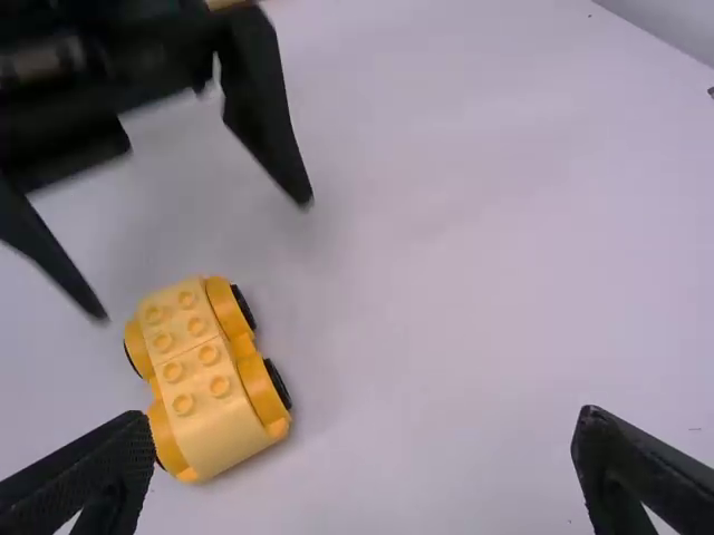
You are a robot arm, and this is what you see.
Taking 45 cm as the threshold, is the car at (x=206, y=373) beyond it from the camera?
no
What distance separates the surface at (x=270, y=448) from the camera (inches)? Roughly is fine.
8 in
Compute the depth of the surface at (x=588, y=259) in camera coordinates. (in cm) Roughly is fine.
25 cm
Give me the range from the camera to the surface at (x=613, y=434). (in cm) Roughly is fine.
8 cm
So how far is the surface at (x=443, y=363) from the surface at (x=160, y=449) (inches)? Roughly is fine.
5 in
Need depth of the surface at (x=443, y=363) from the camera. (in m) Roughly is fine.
0.23 m
